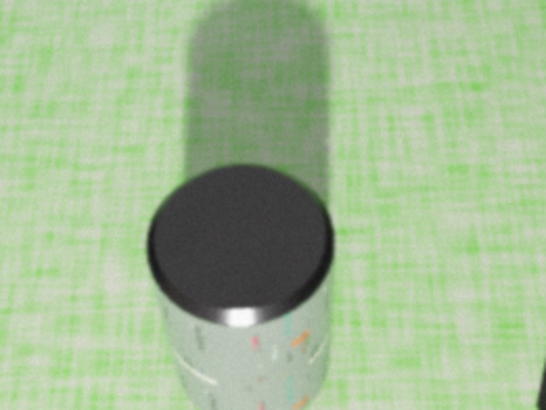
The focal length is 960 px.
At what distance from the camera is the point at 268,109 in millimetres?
547

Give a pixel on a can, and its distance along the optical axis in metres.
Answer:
(245, 291), 0.356 metres

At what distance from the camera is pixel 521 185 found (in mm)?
513

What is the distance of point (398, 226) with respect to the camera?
50.0 cm

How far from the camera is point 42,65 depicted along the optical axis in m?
0.571

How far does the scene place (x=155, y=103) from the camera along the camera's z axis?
55.2 centimetres

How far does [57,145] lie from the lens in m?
0.537
